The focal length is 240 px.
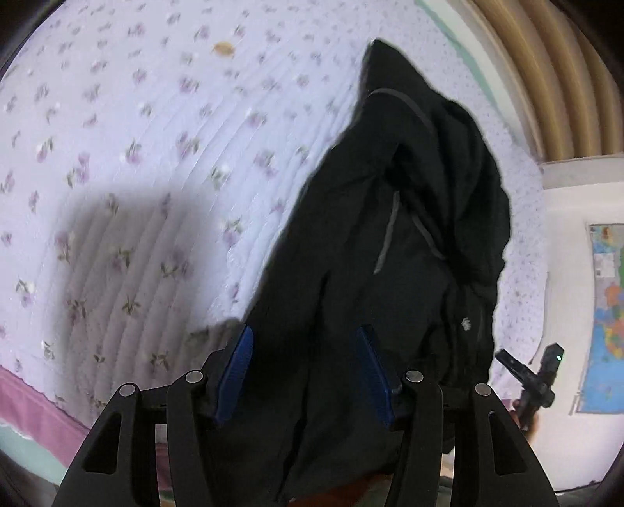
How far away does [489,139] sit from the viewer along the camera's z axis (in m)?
0.57
